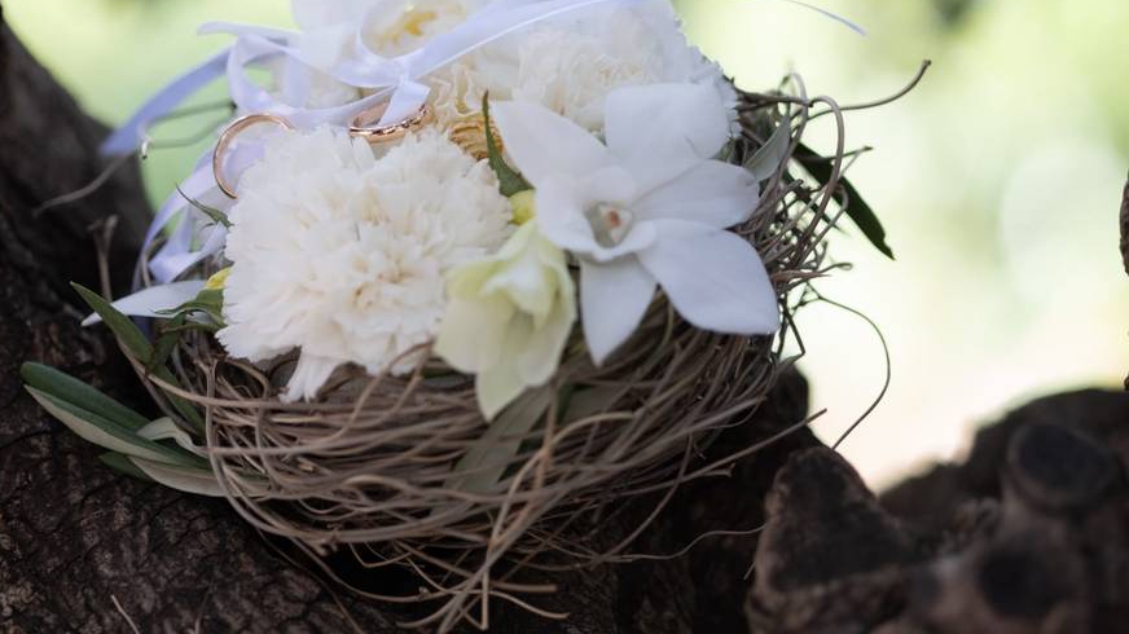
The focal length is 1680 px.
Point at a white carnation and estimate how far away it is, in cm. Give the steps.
Pixel: (572, 64)
Opposite edges: (433, 95), (686, 40)
Apparent size = sqrt((686 - 433)^2 + (95 - 40)^2) = 259 px
True size: about 6.4 cm
Depth = focal length * true size / apparent size = 1680 * 6.4 / 259 = 41.5 cm
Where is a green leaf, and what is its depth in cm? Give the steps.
Pixel: (110, 432)
Opposite edges: (25, 388), (201, 466)
Apparent size = sqrt((201 - 25)^2 + (466 - 388)^2) = 193 px
True size: about 4.8 cm
Depth = focal length * true size / apparent size = 1680 * 4.8 / 193 = 41.8 cm
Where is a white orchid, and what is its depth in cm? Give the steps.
Pixel: (646, 210)
Opposite edges: (532, 104), (750, 334)
Apparent size = sqrt((750 - 532)^2 + (334 - 104)^2) = 317 px
True size: about 7.0 cm
Depth = focal length * true size / apparent size = 1680 * 7.0 / 317 = 37.1 cm
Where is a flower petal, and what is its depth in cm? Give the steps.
Pixel: (712, 278)
Opposite edges: (655, 224), (777, 327)
Apparent size = sqrt((777 - 655)^2 + (327 - 224)^2) = 160 px
True size: about 3.5 cm
Depth = focal length * true size / apparent size = 1680 * 3.5 / 160 = 36.8 cm
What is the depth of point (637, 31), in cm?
41.8
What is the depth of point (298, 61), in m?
0.444
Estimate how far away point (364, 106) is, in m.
0.420
